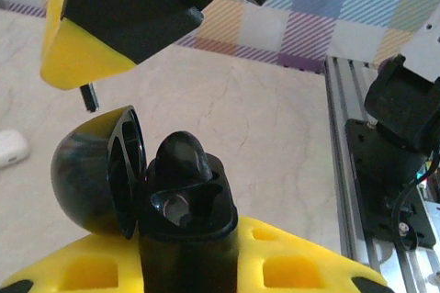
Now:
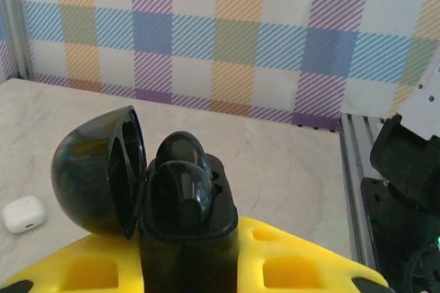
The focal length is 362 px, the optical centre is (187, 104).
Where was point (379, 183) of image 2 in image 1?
[363, 124]
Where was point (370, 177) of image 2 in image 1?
[354, 119]
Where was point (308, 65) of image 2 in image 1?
[299, 4]
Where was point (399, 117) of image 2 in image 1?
[402, 58]
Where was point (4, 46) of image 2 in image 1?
out of view
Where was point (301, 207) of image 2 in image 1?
[288, 145]
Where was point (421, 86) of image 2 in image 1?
[429, 27]
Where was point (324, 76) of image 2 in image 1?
[314, 17]
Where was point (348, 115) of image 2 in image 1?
[334, 58]
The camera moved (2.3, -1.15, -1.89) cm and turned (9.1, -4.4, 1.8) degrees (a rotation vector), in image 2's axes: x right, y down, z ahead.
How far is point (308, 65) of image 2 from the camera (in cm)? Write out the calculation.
Same point in image 1: (299, 4)
Lens distortion: small
Corrected for the turn = (299, 4) rotated by (-9.1, 4.4, -1.8) degrees = (324, 58)
Disparity in x = 324 - 308 = 16 px
Pixels from centre = 324 - 187 = 137 px
Depth = (focal length * move right - pixels from centre * move ahead) / disparity = (362 * 2.3 - 137 * (-1.89)) / 16 = (832.6 - (-258.93)) / 16 = 1091.53 / 16 = 68.2 cm
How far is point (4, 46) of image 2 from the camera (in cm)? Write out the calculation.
Same point in image 1: out of view, so can't triangulate
Estimated depth ≈ 83.1 cm
